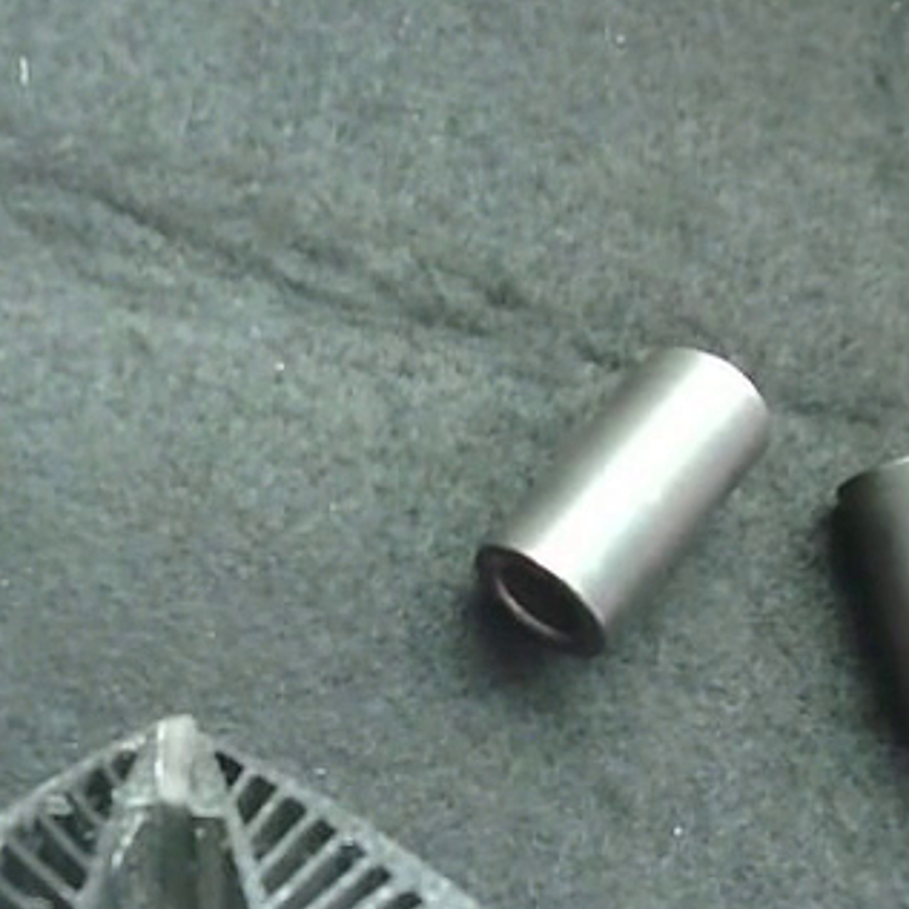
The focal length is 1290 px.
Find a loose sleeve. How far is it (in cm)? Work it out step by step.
Location: (626, 494)
Edges: (520, 624), (733, 368)
Size in the image = sqrt((733 - 520)^2 + (624 - 368)^2) = 333 px
Real size ≈ 3.5 cm
Depth = focal length * real size / size in the image = 1290 * 3.5 / 333 = 13.6 cm
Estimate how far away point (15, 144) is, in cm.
15.6
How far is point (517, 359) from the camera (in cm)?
15.4
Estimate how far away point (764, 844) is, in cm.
14.0
